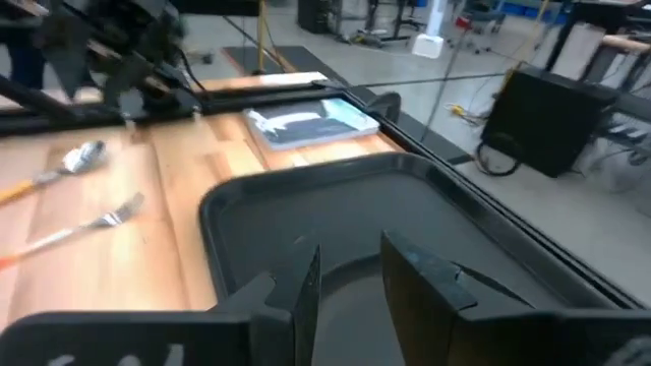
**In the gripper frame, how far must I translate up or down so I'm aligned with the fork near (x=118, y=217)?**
down: 0.113 m

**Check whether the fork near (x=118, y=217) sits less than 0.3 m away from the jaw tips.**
nope

